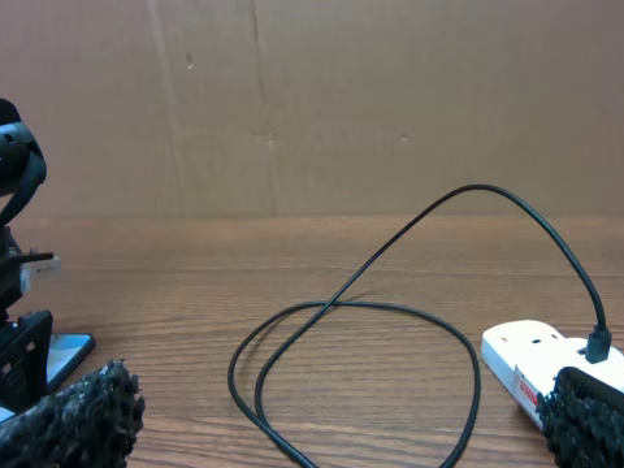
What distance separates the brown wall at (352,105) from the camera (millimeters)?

About 574 mm.

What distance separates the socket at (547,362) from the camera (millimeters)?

About 259 mm.

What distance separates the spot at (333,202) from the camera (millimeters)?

About 639 mm.

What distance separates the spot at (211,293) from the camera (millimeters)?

About 476 mm.

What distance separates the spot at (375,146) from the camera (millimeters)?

About 591 mm.

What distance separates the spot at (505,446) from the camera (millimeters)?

About 270 mm.

